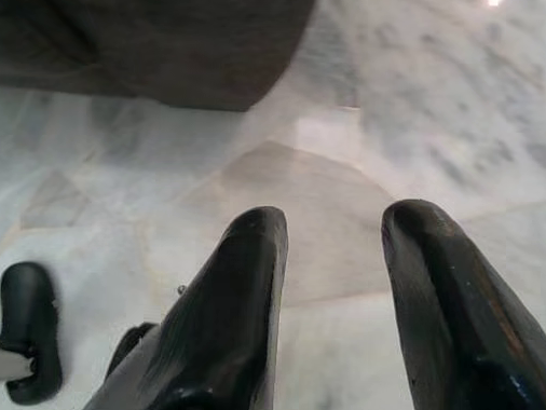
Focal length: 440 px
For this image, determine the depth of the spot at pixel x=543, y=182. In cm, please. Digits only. 65.0
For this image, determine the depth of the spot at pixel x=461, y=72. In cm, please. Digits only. 66.3
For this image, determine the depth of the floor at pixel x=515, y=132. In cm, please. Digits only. 65.6
